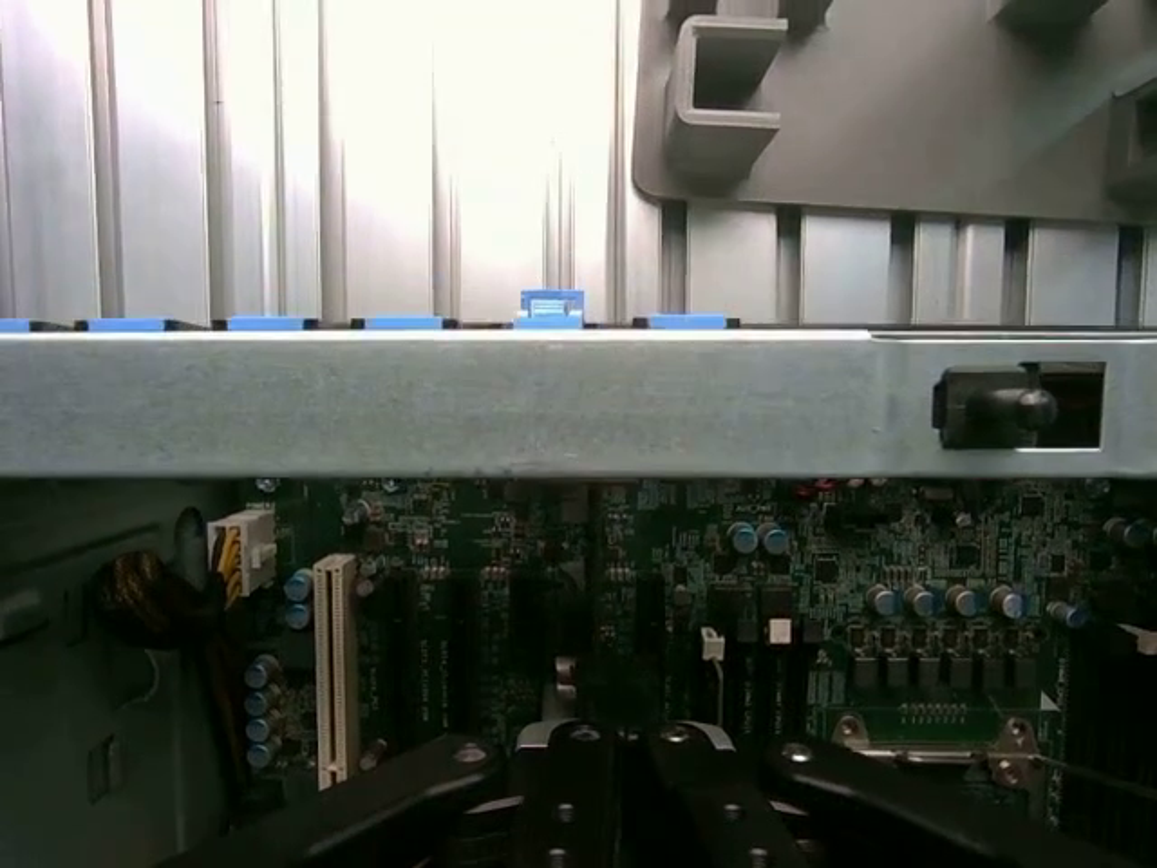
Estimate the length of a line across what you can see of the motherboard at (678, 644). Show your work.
Physical size: about 27.4 cm
Opposite edges: (242, 638), (1065, 650)
Apparent size = sqrt((1065 - 242)^2 + (650 - 638)^2) = 823 px
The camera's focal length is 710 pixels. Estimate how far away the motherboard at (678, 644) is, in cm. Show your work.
Distance from the camera = focal length * physical size / apparent size = 710 * 27.4 / 823 = 23.6 cm
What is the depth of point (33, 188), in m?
0.240
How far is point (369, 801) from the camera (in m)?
0.087
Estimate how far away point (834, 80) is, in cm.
23.6
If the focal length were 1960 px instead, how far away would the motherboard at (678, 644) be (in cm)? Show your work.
Distance from the camera = focal length * physical size / apparent size = 1960 * 27.4 / 823 = 65.3 cm
